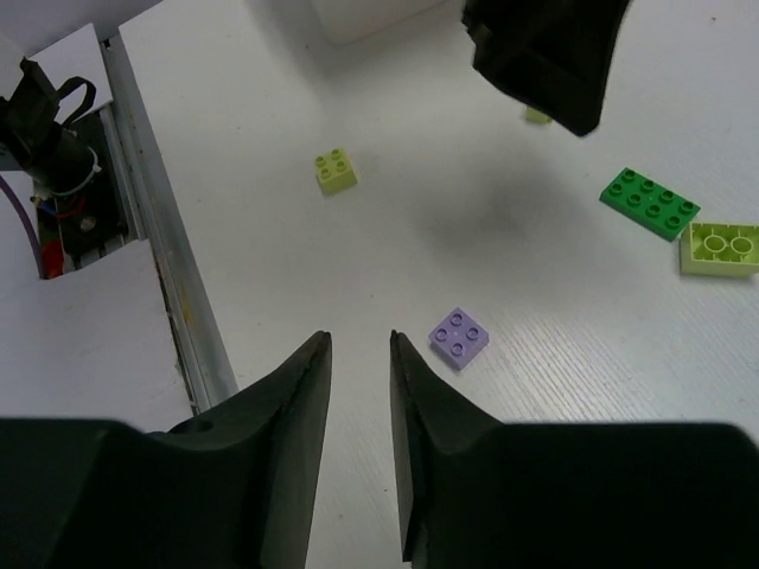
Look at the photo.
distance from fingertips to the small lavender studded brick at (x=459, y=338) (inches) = 7.9
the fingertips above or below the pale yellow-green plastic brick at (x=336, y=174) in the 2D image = below
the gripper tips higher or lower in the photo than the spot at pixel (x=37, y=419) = higher
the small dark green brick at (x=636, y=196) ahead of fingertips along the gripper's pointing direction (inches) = 8.0
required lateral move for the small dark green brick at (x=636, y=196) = right
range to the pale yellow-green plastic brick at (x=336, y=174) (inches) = 16.9
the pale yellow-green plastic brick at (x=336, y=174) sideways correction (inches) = 1.4 to the left
